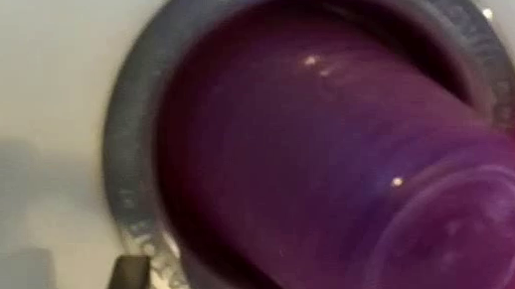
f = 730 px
the purple cup at [341, 176] how wide
A: 2.5 in
B: 4.8 in
A: 2.5 in
length the purple cup at [341, 176] please
A: 14.8 in
B: 29.1 in
C: 7.5 in
D: 3.8 in
D: 3.8 in
what is distance of the purple cup at [341, 176] to the camera
A: 10.1 in
B: 6.3 in
C: 4.0 in
B: 6.3 in
